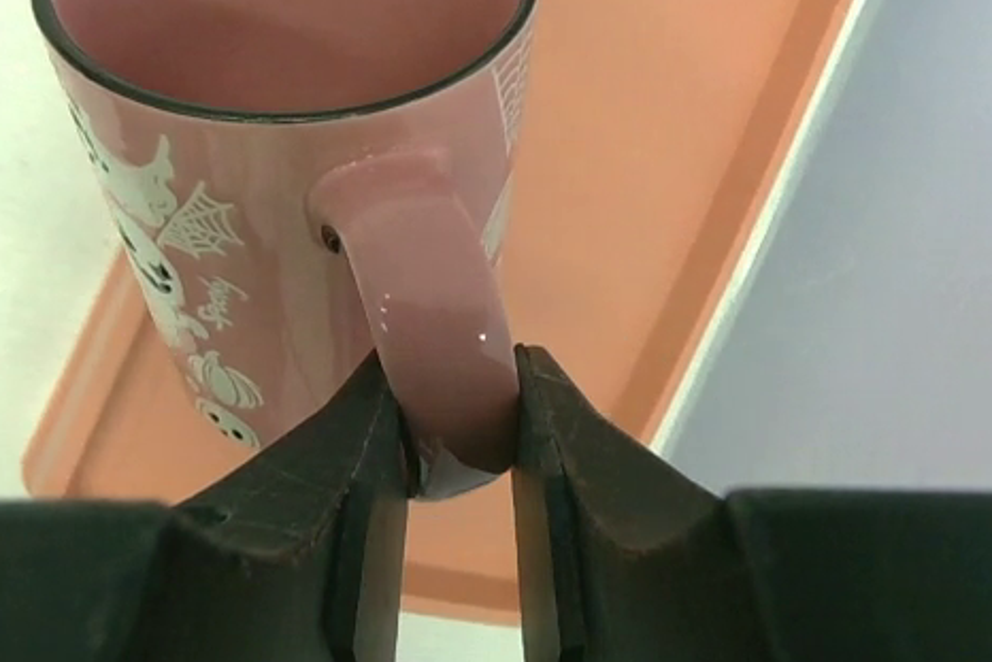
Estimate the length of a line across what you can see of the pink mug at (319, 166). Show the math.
Real size ≈ 7.6 cm
Edge pixels: (89, 155), (510, 176)
Size in the image = √((510 − 89)² + (176 − 155)²) = 422 px
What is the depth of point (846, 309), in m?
0.435
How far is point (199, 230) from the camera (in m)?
0.134
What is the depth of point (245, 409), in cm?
16.3
